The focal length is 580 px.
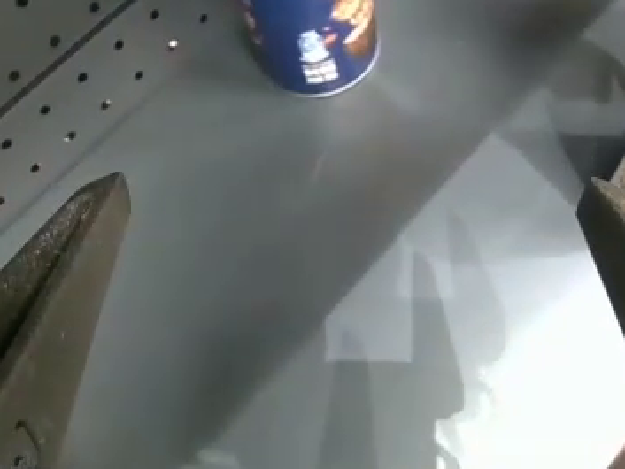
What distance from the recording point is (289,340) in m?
0.259

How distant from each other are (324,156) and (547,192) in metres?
0.109

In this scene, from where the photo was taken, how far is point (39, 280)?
0.304 ft

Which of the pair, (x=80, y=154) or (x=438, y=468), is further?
(x=80, y=154)

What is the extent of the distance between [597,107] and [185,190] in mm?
212

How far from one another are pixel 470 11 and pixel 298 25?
0.117 m

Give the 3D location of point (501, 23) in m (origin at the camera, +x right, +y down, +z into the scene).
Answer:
(0.104, -0.116, 0.318)

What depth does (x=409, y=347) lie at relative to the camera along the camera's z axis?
25.0 centimetres

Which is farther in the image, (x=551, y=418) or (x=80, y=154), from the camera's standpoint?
(x=80, y=154)

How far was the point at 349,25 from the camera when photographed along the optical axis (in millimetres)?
276

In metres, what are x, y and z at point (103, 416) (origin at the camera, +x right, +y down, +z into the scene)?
(-0.092, 0.080, 0.255)

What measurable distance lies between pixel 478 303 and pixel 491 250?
26mm

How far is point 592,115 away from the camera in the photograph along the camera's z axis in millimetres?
287

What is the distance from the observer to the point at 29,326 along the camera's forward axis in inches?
3.28

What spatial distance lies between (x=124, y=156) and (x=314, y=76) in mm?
111

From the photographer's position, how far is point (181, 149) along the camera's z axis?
310mm

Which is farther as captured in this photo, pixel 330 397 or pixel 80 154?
pixel 80 154

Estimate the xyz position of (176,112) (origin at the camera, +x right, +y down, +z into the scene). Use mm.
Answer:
(-76, -68, 320)

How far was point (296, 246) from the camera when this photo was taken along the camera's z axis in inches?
10.91

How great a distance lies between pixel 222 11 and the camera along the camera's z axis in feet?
1.085

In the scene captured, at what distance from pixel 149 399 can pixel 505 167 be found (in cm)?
19.7
